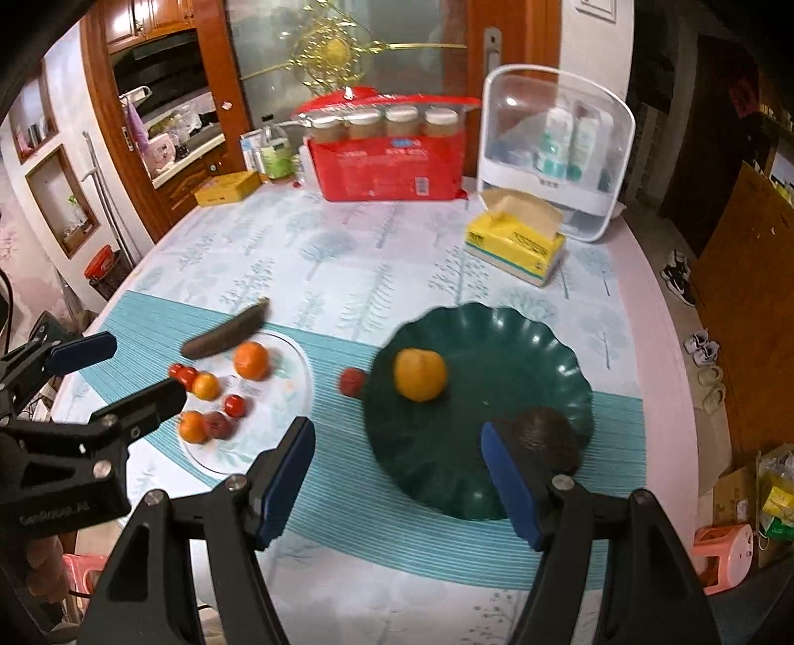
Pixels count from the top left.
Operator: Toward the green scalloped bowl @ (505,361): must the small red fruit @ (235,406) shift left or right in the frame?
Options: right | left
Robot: right
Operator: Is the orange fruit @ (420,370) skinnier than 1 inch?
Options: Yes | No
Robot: No
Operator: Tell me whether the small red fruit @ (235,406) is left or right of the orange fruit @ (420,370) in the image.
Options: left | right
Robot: left
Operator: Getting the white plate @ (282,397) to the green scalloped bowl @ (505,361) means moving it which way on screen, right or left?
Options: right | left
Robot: right
